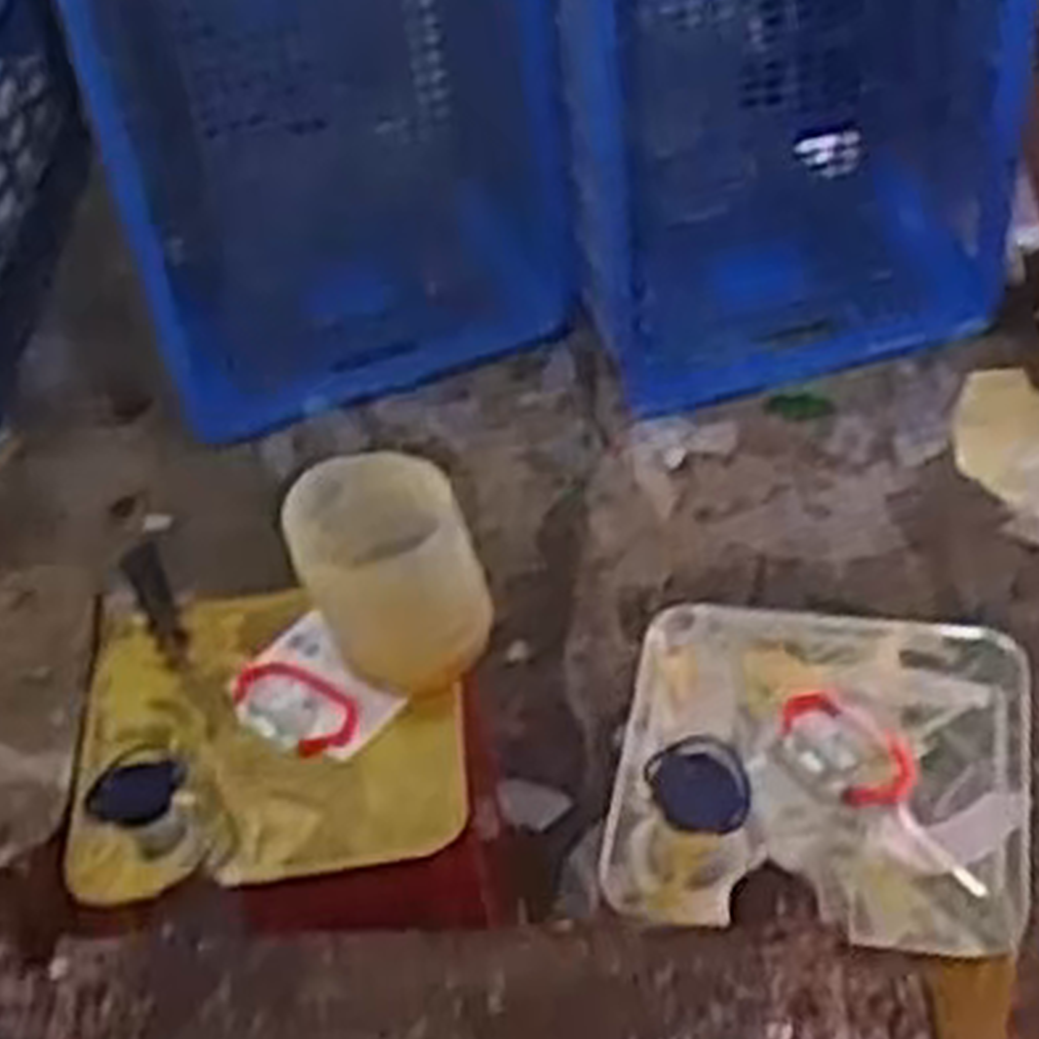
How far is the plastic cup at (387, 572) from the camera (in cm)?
112.7
